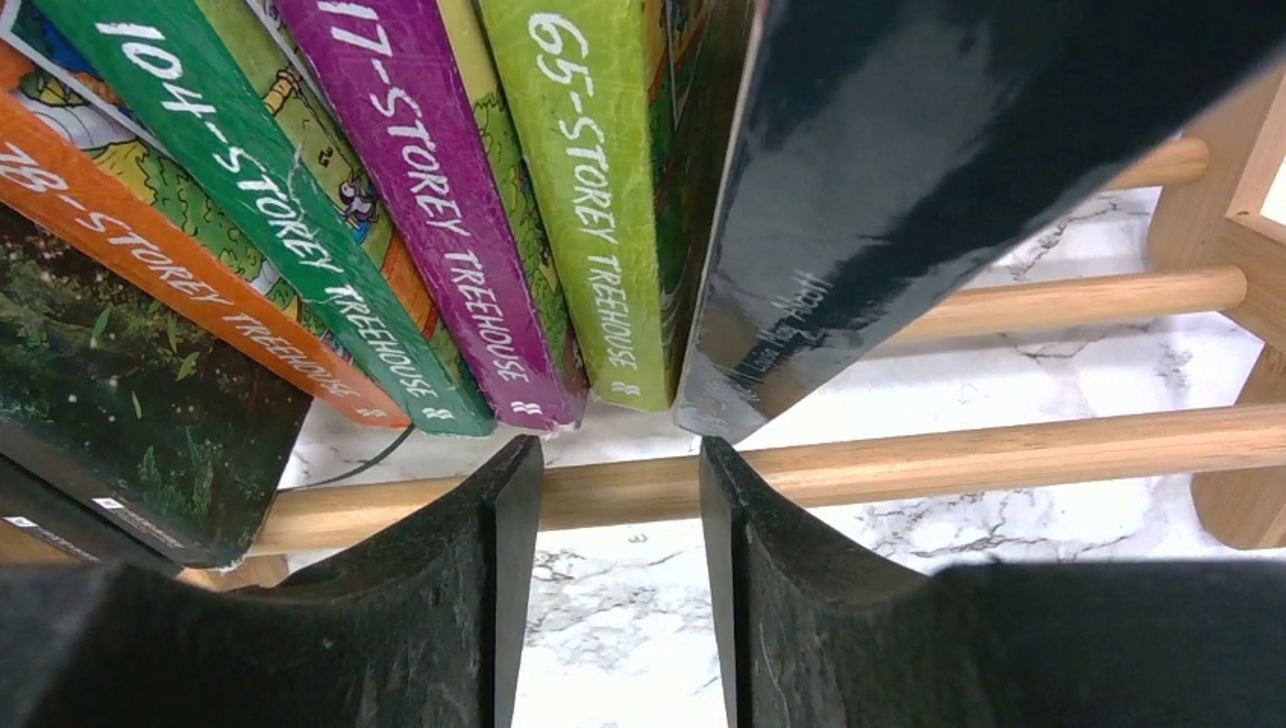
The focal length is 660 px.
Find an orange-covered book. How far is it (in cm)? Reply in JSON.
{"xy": [64, 185], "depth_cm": 8.9}
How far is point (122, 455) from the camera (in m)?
0.117
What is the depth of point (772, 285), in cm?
8.7
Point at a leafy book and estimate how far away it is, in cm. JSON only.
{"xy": [149, 420], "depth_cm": 12.2}
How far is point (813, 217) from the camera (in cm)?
6.9
